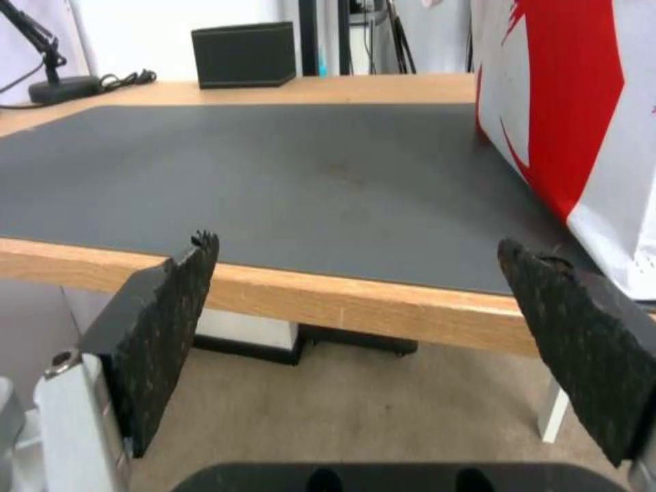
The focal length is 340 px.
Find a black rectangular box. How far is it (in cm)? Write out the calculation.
Position in the image: (244, 55)
Edges: (195, 60), (294, 53)
Apparent size = √((294 − 195)² + (60 − 53)²) = 99 px
Physical size ≈ 22.7 cm
Distance = focal length × physical size ÷ apparent size = 340 × 22.7 ÷ 99 = 78.0 cm
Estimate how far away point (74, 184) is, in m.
0.390
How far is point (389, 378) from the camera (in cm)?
115.2
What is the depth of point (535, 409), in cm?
103.8
